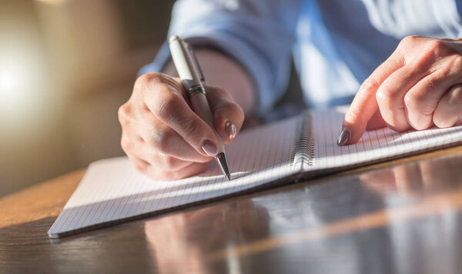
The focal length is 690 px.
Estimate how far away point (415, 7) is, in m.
0.623
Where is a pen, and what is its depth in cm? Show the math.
Position in the image: (196, 91)
Edges: (175, 35), (230, 178)
Size in the image = √((230 − 175)² + (178 − 35)²) = 153 px
Physical size ≈ 11.4 cm
Depth = focal length × physical size ÷ size in the image = 690 × 11.4 ÷ 153 = 51.4 cm
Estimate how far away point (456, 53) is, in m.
0.444
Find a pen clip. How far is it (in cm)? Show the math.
Position in the image: (195, 63)
Edges: (186, 42), (205, 85)
Size in the image = √((205 − 186)² + (85 − 42)²) = 47 px
Physical size ≈ 3.5 cm
Depth = focal length × physical size ÷ size in the image = 690 × 3.5 ÷ 47 = 51.4 cm
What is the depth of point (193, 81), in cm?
50.4
